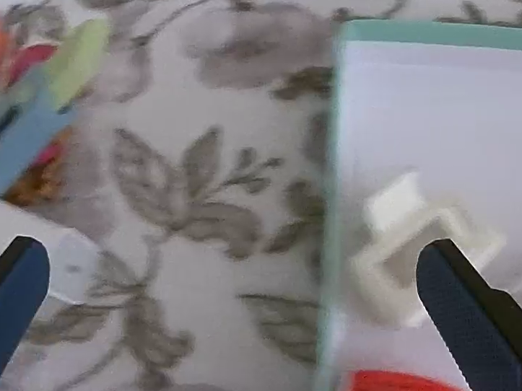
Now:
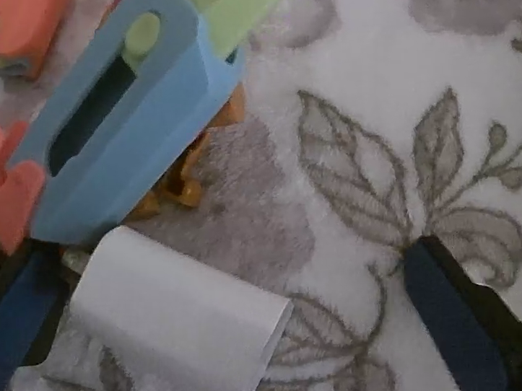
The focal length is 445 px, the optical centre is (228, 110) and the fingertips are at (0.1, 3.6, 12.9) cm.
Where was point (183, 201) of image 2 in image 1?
[44, 194]
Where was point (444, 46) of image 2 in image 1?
[218, 97]
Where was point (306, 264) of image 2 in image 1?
[110, 233]
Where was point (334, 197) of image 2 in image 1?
[130, 193]
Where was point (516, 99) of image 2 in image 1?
[268, 131]
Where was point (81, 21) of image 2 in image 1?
[1, 83]
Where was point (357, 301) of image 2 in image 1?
[137, 258]
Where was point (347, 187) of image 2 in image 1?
[139, 187]
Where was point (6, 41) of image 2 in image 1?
out of view
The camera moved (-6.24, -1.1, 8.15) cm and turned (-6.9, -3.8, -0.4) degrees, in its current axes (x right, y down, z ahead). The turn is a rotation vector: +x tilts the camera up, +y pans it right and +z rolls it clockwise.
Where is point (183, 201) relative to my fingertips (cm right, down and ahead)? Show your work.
Same point in image 1: (44, 194)
Lens distortion: too large to triangulate
Estimated depth ≈ 12.4 cm
Right of the camera = (x − centre x) × depth / focal length = (183 − 228) × 12.4 / 445 = -1.3 cm
Down from the camera = (y − centre y) × depth / focal length = (201 − 110) × 12.4 / 445 = 2.5 cm
From the fingertips = (right, down, depth) − fingertips = (-1.3, 2.5, 12.4) − (0.1, 3.6, 12.9) = (-1.4, -1.1, -0.5) cm
If I closed now, would that point be between the fingertips? maybe
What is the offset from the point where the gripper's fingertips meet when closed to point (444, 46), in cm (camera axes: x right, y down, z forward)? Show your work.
Same point in image 1: (218, 97)
Lens distortion: too large to triangulate
Estimated depth ≈ 13.4 cm
Right of the camera ≈ 7.1 cm
Down from the camera ≈ -2.1 cm
From the fingertips = (right, down, depth) − fingertips = (7.1, -2.1, 13.4) − (0.1, 3.6, 12.9) = (7.0, -5.7, 0.5) cm
If I closed now, would that point be between the fingertips? no
